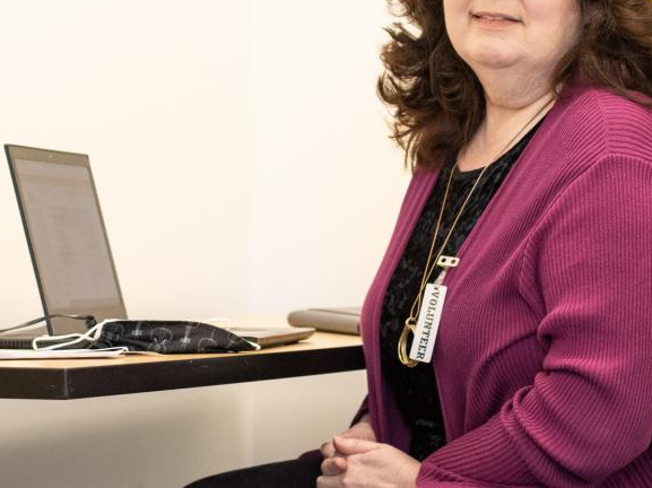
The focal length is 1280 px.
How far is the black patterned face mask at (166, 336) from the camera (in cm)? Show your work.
Opposite edges: (93, 340), (259, 347)
Real size ~ 22.3 cm
Size in the image = sqrt((259 - 93)**2 + (347 - 340)**2) = 166 px
Distance from the camera = focal length * real size / size in the image = 1280 * 22.3 / 166 = 172.0 cm
